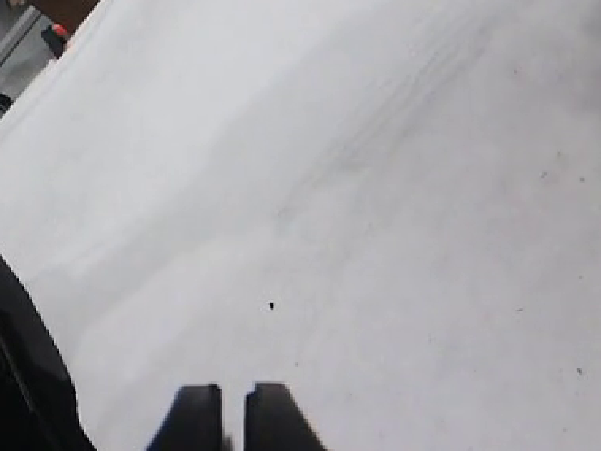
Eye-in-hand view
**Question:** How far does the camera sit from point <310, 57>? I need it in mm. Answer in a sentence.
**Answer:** The distance between the lens and point <310, 57> is 467mm.

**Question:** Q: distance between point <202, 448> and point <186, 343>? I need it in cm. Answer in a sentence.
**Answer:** A string stretched from point <202, 448> to point <186, 343> would measure 31.7cm.

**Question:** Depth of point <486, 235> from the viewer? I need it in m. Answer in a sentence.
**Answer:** In this image, the depth of point <486, 235> is roughly 0.335m.

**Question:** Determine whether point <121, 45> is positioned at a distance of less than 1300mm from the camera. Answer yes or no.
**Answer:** yes

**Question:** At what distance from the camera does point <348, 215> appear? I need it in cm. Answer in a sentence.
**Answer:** In this image, the depth of point <348, 215> is roughly 38.6cm.

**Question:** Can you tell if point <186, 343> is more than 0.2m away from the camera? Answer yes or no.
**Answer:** yes

